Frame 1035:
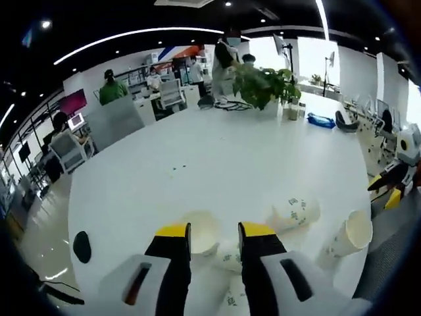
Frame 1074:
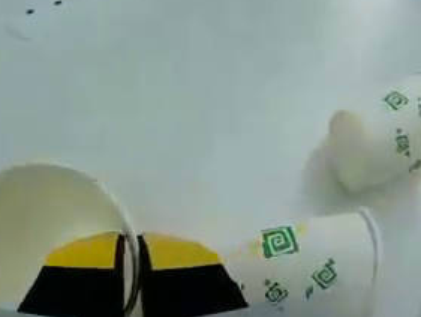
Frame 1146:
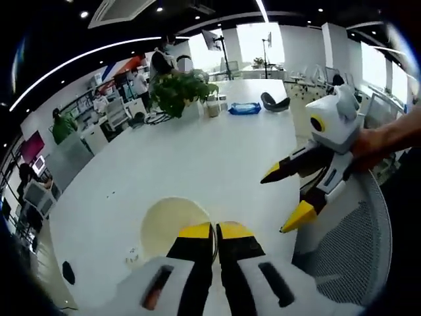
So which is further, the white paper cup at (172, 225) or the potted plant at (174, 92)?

The potted plant.

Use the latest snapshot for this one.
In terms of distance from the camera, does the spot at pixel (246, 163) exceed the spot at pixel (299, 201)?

Yes.

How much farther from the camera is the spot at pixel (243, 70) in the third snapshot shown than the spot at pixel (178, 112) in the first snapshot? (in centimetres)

195.1 cm.

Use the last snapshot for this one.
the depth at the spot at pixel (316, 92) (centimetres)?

About 289.8 cm.

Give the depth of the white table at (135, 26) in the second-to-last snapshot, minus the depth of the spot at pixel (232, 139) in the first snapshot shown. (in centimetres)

-26.8 cm.

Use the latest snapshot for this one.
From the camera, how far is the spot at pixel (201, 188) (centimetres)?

About 38.1 cm.

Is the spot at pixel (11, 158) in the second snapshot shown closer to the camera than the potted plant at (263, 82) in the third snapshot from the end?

Yes.

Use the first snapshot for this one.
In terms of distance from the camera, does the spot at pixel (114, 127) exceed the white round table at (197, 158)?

Yes.

